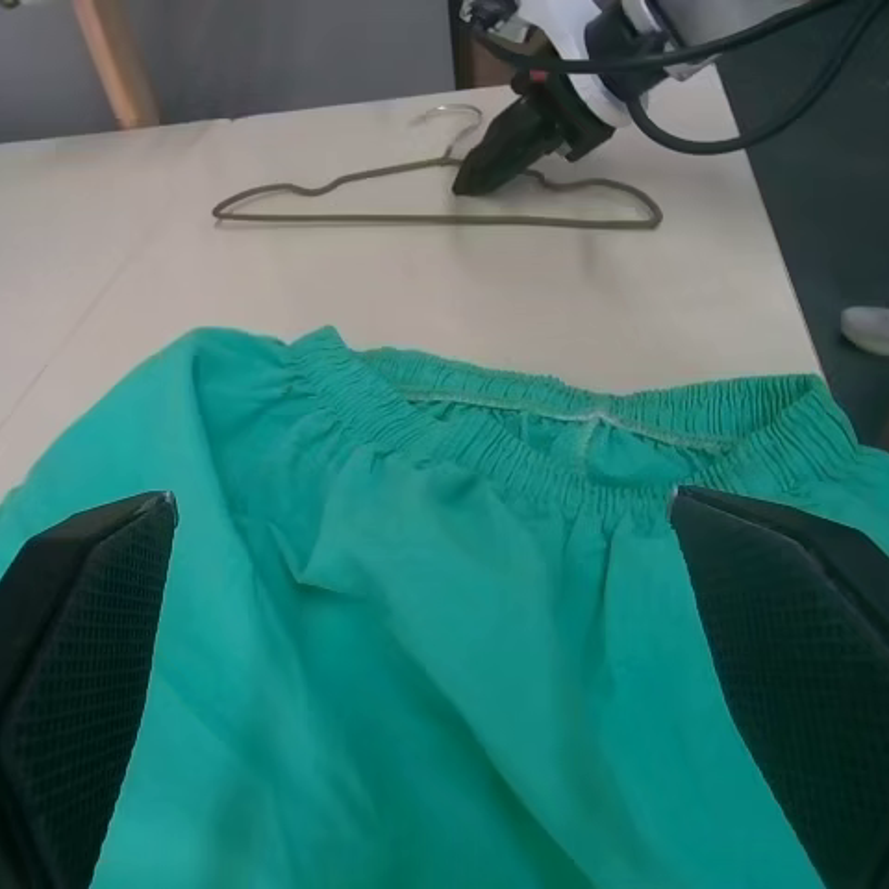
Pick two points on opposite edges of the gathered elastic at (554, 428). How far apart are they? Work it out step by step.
True size ~ 18.1 cm
Endpoints: (327, 407), (856, 458)
Apparent size = sqrt((856 - 327)**2 + (458 - 407)**2) = 531 px
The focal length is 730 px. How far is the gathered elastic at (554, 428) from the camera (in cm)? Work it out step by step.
Depth = focal length * true size / apparent size = 730 * 18.1 / 531 = 24.9 cm
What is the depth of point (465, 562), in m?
0.22
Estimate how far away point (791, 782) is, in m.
0.08
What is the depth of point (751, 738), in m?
0.08
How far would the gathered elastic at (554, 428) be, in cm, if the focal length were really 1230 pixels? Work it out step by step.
Depth = focal length * true size / apparent size = 1230 * 18.1 / 531 = 41.9 cm
